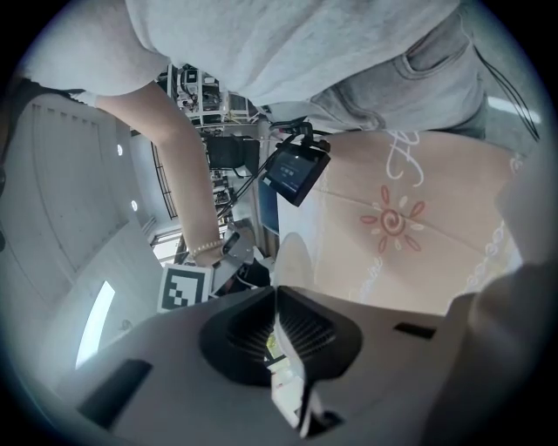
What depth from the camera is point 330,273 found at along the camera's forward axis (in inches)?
14.08

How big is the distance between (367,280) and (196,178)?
39.3cm

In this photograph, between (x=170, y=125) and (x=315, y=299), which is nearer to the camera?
(x=315, y=299)

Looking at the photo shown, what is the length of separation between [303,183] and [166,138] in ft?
0.779

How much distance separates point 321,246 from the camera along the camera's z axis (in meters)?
0.375

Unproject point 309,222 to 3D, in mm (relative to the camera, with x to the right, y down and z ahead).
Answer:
(101, 2, 404)

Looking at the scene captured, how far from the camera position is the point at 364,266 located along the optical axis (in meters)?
0.249

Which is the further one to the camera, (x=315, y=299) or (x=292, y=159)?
(x=292, y=159)

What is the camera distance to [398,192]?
0.167 metres

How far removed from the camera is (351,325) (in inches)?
1.63

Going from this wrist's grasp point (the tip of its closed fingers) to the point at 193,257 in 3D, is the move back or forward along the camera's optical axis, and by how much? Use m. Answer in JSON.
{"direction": "forward", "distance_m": 0.070}

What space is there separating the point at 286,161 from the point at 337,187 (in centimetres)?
13.9

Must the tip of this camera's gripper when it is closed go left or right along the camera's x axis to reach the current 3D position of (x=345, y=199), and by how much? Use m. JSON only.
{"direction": "right", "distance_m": 0.142}

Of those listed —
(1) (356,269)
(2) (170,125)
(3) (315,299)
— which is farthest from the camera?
(1) (356,269)

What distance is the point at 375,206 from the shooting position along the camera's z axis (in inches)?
8.19

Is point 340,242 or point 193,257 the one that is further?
point 340,242

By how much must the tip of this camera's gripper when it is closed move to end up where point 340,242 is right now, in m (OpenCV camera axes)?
(0.150, -0.002, 0.196)

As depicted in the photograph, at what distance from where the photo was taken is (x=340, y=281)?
32.5 cm

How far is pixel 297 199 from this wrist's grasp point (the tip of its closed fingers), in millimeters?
119

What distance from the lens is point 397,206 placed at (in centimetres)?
17.3

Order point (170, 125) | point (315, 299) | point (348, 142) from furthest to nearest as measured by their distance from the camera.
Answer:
point (348, 142) → point (170, 125) → point (315, 299)

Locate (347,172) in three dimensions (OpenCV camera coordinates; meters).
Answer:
(0.147, -0.104, 0.245)

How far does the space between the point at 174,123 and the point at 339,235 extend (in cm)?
41.1

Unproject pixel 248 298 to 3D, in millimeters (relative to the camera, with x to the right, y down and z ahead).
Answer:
(-17, 46, 71)

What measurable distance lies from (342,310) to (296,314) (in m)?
0.027

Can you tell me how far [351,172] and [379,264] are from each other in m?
0.193

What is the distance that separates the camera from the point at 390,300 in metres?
0.196
